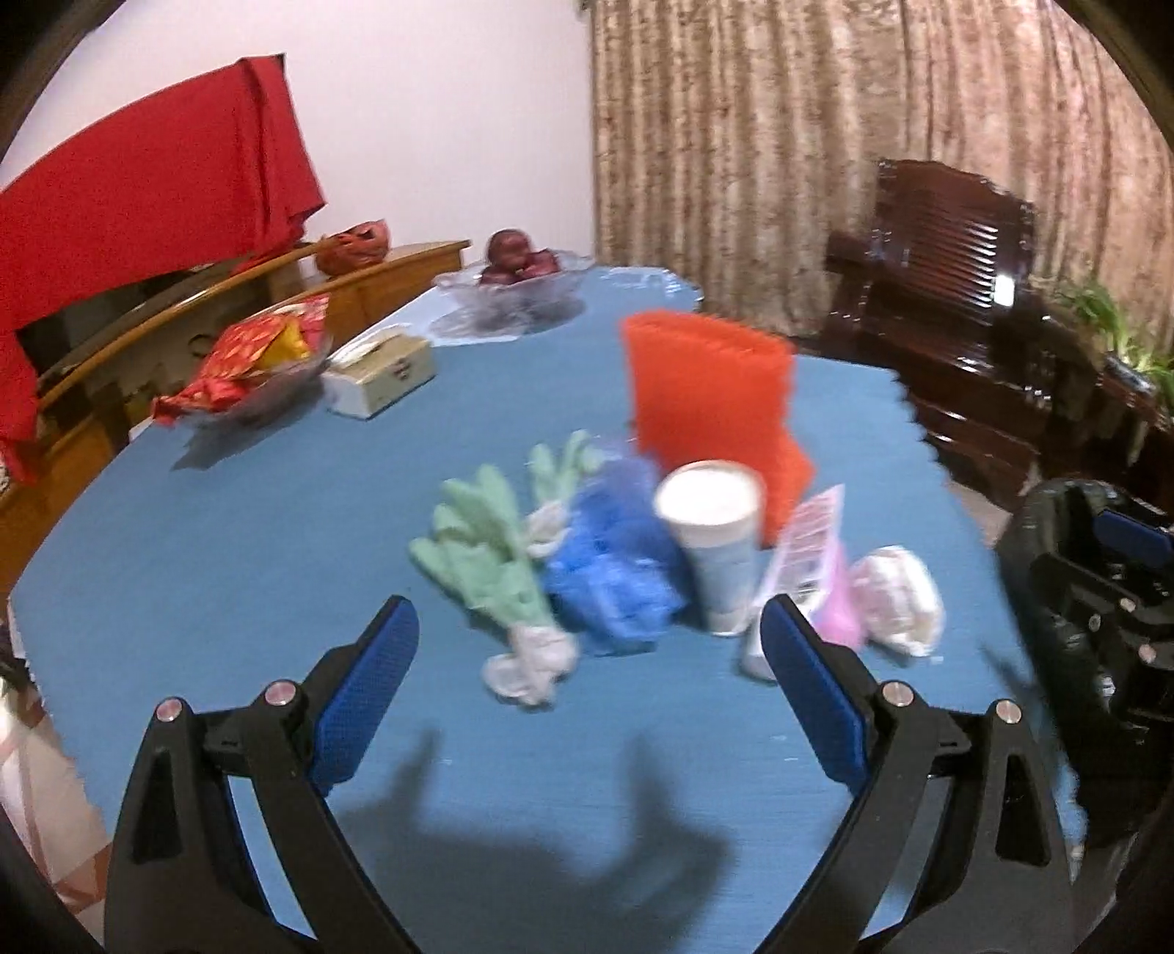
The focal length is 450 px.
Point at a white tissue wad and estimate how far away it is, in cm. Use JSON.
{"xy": [900, 597], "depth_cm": 18.9}
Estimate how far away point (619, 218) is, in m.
2.24
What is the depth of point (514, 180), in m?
1.80
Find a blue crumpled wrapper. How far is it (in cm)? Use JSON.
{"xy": [612, 565], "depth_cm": 23.0}
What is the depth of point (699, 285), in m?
2.18
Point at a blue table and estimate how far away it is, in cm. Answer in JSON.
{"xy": [241, 528], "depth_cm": 32.3}
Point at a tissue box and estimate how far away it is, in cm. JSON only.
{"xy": [377, 373], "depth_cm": 44.8}
